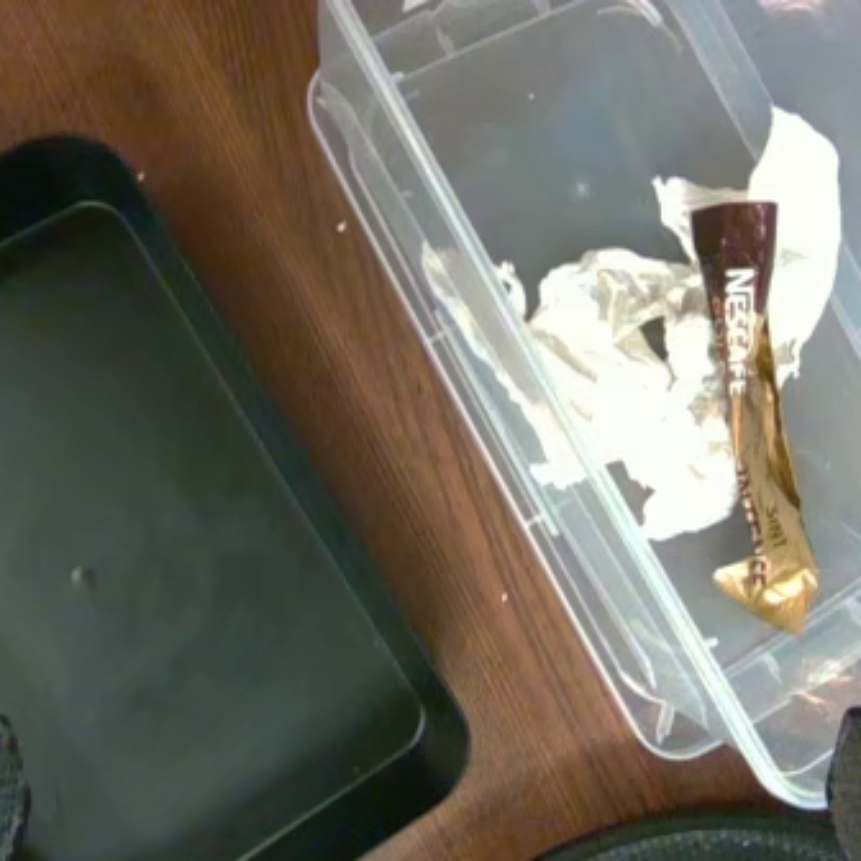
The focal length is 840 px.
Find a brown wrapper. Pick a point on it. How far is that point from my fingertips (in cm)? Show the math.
Where the fingertips would meet: at (427, 758), depth ≈ 9.5 cm
Brown wrapper: at (772, 580), depth ≈ 33.8 cm
Ahead = object depth − fingertip depth = 33.8 − 9.5 = 24.3 cm
Right of the fingertips ≈ 13.8 cm
Down from the fingertips ≈ 1.4 cm
Distance = √(ahead² + right² + down²) = √(24.3² + 13.8² + 1.4²) = 28.0 cm
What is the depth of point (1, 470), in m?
0.311
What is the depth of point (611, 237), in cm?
35.7
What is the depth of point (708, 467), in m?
0.330
